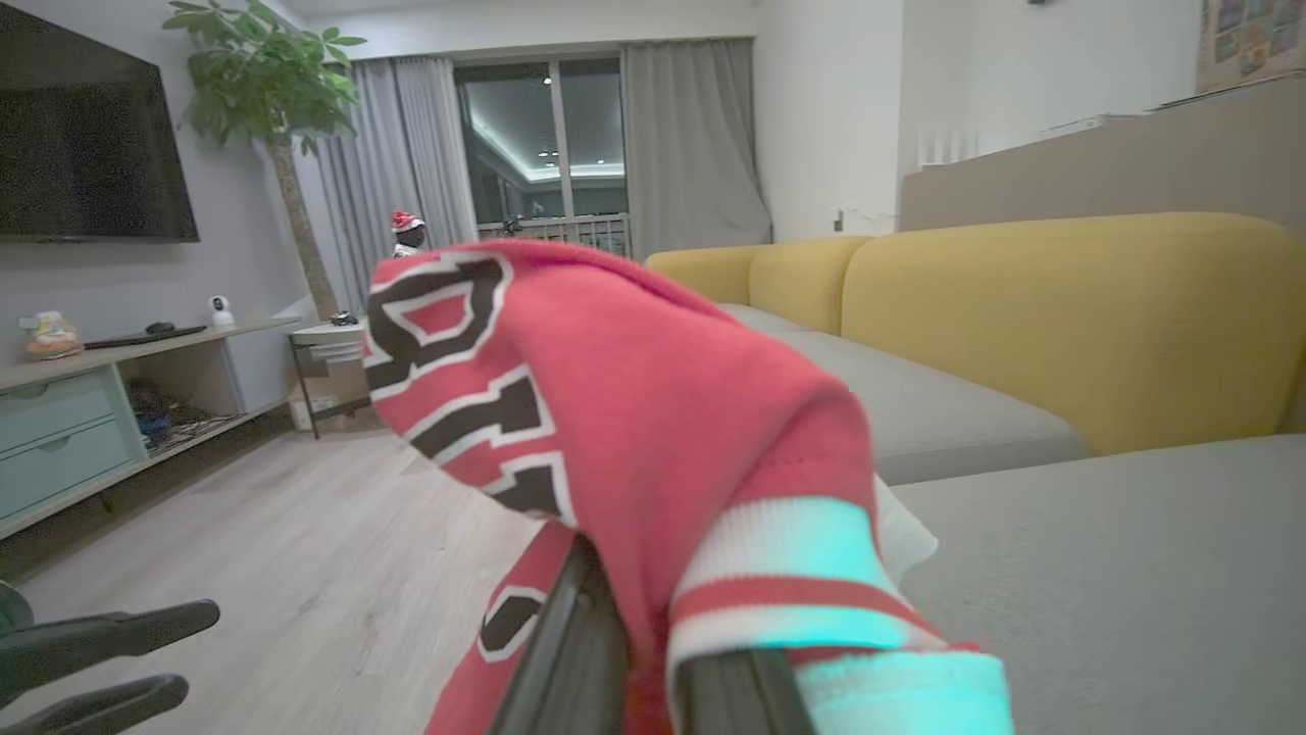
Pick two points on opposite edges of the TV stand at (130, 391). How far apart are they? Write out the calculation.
Physical size: about 40.0 cm
Endpoints: (110, 348), (163, 459)
Apparent size = sqrt((163 - 110)^2 + (459 - 348)^2) = 123 px
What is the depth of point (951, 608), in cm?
41.1
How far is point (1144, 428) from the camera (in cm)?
79.6
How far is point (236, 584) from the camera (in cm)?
119.6
